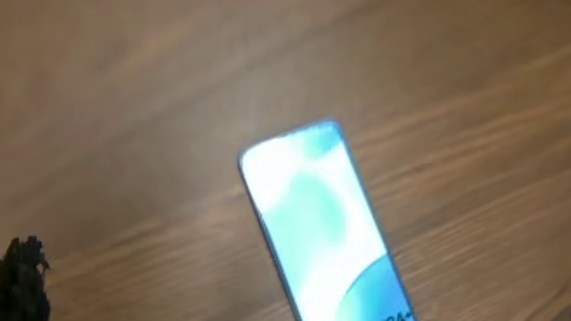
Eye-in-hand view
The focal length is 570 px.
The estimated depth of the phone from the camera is 38.1 centimetres.
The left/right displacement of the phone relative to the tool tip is 1.4 centimetres to the right.
